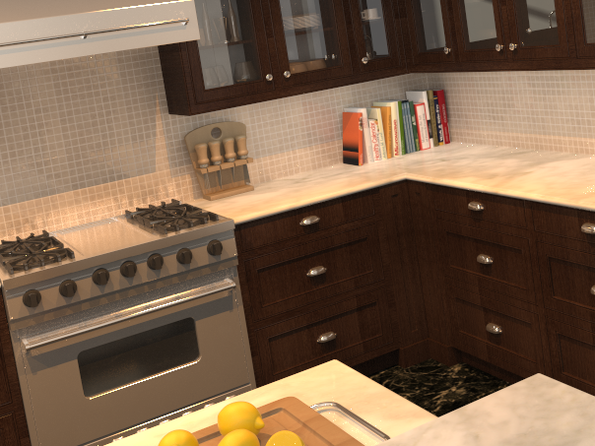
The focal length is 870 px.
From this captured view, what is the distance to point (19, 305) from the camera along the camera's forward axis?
3363 millimetres

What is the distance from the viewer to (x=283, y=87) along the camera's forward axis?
13.4ft

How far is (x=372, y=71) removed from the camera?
14.1ft

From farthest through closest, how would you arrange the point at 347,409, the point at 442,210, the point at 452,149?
1. the point at 452,149
2. the point at 442,210
3. the point at 347,409

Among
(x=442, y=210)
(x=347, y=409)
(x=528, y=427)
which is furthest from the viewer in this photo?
(x=442, y=210)

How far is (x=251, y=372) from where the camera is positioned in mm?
3865

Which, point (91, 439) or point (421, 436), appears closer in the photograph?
point (421, 436)

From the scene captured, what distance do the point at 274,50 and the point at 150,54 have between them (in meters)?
0.59

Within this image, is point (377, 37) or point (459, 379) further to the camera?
point (377, 37)

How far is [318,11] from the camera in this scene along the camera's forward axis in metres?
4.12

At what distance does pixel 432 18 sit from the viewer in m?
4.11

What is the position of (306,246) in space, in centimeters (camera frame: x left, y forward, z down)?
(-4, 392, 10)

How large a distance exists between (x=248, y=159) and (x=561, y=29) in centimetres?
163

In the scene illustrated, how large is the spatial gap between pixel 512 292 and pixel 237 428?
2.16m

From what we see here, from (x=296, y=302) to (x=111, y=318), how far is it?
81 cm

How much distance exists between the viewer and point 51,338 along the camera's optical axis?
3430 millimetres

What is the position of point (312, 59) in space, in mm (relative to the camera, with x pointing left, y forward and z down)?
(-71, 4149, -785)

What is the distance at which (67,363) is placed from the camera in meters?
3.51

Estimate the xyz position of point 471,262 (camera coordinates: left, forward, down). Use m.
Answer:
(-0.76, 3.83, 0.17)

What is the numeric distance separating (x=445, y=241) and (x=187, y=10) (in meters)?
1.53

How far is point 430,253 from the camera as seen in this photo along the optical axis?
13.4ft

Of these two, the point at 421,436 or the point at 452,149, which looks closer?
the point at 421,436

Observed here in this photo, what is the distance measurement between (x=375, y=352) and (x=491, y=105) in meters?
1.35
